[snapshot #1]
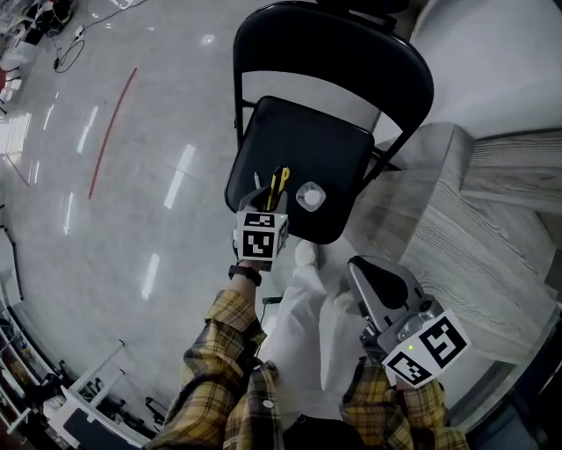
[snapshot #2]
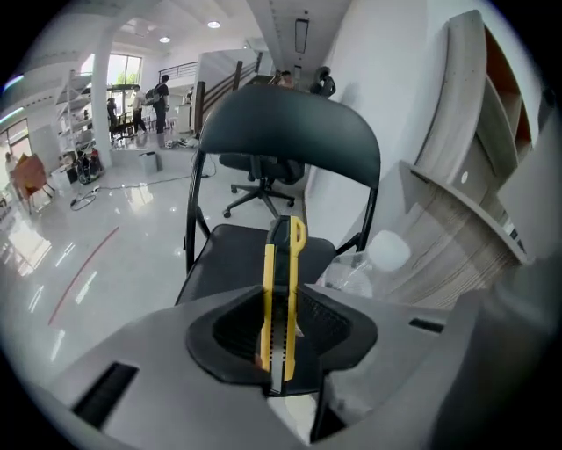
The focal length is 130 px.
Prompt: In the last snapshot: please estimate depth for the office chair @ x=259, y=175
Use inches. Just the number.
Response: 31.5

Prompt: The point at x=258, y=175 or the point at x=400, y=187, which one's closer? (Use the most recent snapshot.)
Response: point at x=400, y=187

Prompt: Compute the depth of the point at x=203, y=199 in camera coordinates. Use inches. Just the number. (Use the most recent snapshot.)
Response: 45.3

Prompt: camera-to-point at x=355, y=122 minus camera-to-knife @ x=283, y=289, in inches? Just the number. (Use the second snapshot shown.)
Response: 5.7

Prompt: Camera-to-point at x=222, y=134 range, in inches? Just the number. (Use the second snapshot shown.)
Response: 9.5

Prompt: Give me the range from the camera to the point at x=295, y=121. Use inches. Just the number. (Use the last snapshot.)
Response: 9.8

